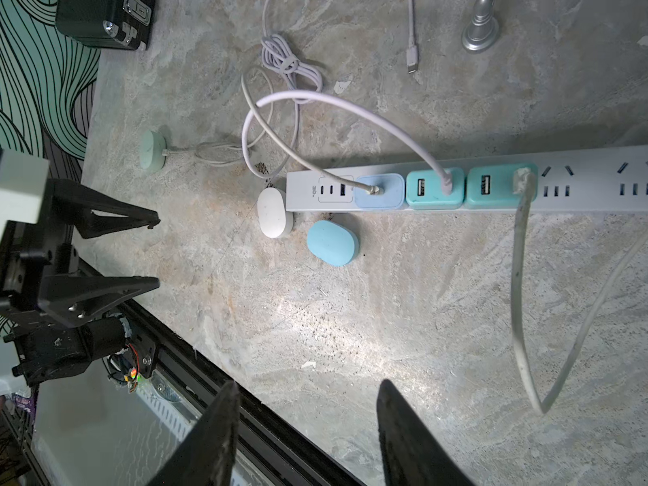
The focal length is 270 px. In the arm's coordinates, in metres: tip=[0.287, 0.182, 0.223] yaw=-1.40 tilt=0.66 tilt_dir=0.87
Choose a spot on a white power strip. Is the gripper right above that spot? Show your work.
White power strip: at (625, 179)
Where the gripper would land: (396, 296)
Offset right in the picture ≈ 0.162 m
Offset up in the picture ≈ 0.096 m
Picture right, in the arm's axes = (cos(yaw), sin(yaw)) = (cos(-1.40), sin(-1.40)) = (0.170, -0.985)
Picture up, in the arm's axes = (-sin(yaw), cos(yaw)) = (0.985, 0.170)
Move = offset right * picture right + offset up * picture up = 0.162 * (0.170, -0.985) + 0.096 * (0.985, 0.170) = (0.122, -0.143) m
Goal = tip + move = (0.287, 0.182) + (0.122, -0.143) = (0.409, 0.039) m
Length of the move = sqrt(0.122^2 + (-0.143)^2) = 0.188 m
Lined up (within 0.02 m)? 0.188 >= 0.02, so no
